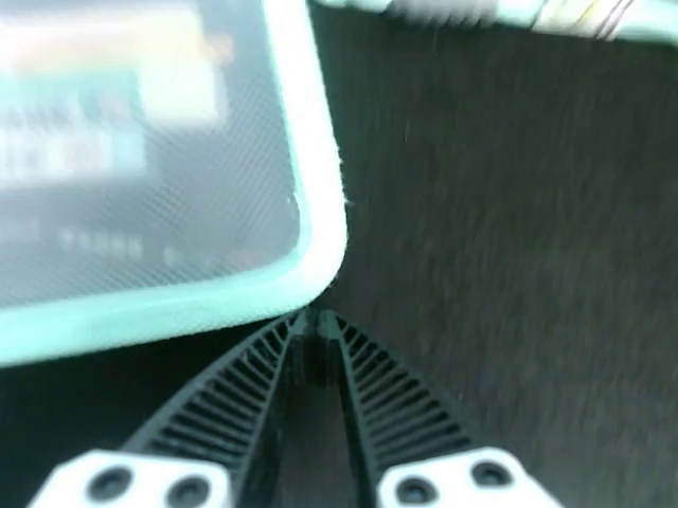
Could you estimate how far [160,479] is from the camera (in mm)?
74

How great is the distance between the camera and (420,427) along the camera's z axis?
8.9 centimetres

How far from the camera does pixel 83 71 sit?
15.9 cm

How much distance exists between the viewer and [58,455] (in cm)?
14.2

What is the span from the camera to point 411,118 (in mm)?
167

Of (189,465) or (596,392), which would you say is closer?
(189,465)

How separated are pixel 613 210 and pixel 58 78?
18.8 cm

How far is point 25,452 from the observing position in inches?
5.60

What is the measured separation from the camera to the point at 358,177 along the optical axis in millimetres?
163

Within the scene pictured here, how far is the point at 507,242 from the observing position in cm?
15.7

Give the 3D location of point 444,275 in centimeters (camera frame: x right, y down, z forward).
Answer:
(3.5, 1.0, 15.5)

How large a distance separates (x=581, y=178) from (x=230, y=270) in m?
0.119

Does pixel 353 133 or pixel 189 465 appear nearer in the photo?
pixel 189 465

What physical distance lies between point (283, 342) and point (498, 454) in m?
0.056

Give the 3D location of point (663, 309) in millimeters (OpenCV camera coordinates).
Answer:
(104, 20, 152)

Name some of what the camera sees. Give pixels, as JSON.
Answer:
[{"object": "strap", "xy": [477, 10]}]

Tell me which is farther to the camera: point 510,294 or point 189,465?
point 510,294

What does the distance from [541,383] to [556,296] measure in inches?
1.08
